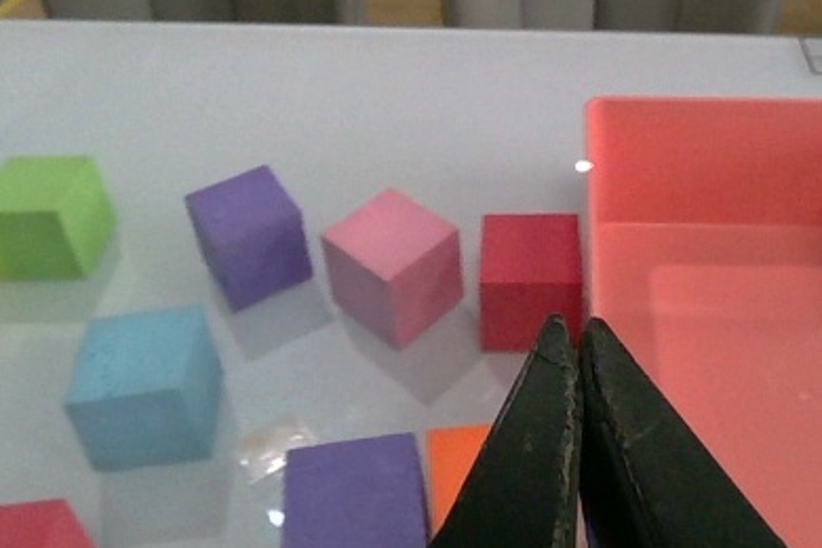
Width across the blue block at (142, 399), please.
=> 3.2 inches
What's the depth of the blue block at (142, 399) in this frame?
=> 16.3 inches
